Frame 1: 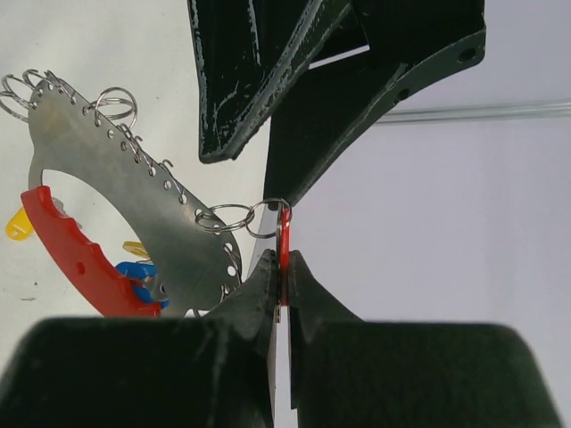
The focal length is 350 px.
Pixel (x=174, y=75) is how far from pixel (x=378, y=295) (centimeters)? 57.6 cm.
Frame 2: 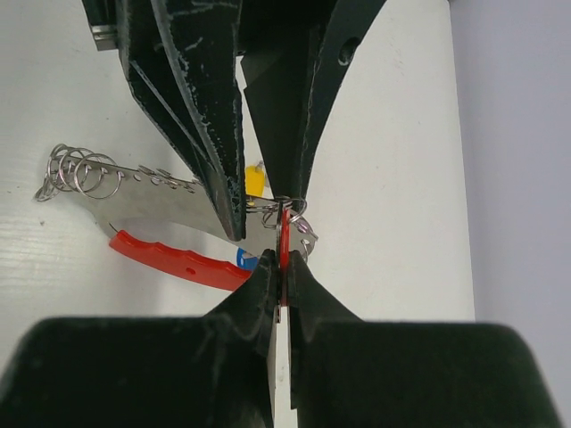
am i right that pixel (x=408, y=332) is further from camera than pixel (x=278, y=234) No.
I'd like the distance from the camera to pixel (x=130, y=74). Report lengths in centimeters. 12.8 cm.
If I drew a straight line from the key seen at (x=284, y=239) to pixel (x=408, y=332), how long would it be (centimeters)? 9.7 cm.
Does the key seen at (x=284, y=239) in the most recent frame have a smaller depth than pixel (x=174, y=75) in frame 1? Yes.
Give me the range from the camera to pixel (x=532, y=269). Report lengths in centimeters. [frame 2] 58.5 cm.
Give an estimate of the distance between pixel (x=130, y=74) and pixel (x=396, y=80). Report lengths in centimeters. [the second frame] 48.7 cm.
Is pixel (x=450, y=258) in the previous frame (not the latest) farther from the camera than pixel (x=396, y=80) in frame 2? Yes.
